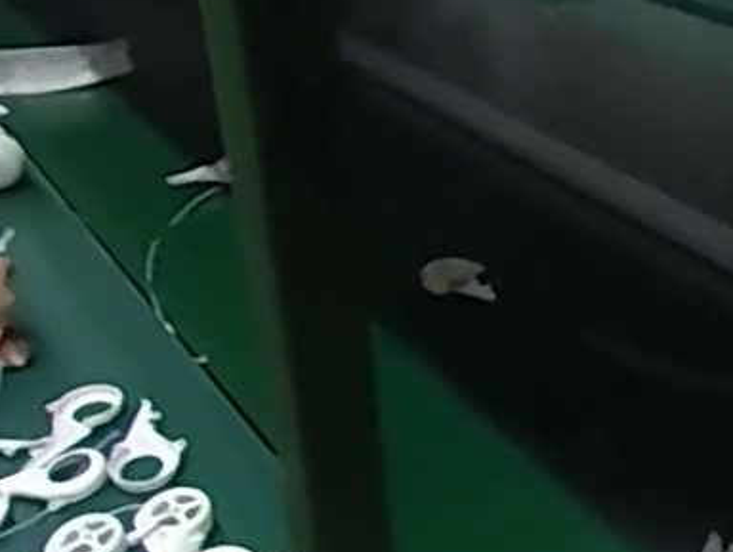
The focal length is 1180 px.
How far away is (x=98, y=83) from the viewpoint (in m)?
1.466

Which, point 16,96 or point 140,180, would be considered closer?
point 16,96

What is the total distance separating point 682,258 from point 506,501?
452mm

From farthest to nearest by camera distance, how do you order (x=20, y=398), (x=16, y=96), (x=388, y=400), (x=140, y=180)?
(x=140, y=180) → (x=16, y=96) → (x=20, y=398) → (x=388, y=400)

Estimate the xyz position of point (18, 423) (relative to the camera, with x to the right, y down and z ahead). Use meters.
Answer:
(-0.238, 0.101, 0.829)

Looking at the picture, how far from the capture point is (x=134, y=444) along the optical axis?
2.599ft

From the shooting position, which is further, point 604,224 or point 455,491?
point 604,224

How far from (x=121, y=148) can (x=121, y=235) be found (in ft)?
0.386

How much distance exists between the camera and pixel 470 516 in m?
0.770

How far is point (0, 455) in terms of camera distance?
80.0 centimetres

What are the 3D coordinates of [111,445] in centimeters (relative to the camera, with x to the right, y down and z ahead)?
(-16.8, 11.2, 79.5)

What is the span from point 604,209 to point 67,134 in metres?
0.707

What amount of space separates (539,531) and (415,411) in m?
0.115

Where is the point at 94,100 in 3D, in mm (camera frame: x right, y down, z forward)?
(-336, -218, 1480)

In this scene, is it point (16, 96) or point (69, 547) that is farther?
point (16, 96)

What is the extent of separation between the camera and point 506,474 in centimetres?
77.8

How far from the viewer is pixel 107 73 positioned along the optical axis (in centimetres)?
145.9

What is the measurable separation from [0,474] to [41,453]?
0.094 feet

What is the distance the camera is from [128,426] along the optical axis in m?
0.812

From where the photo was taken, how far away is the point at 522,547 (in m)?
0.773

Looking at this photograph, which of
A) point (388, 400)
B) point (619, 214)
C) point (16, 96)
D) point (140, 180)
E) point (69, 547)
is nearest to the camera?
point (69, 547)

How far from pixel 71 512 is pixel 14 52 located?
33.13 inches

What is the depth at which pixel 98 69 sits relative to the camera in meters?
1.447
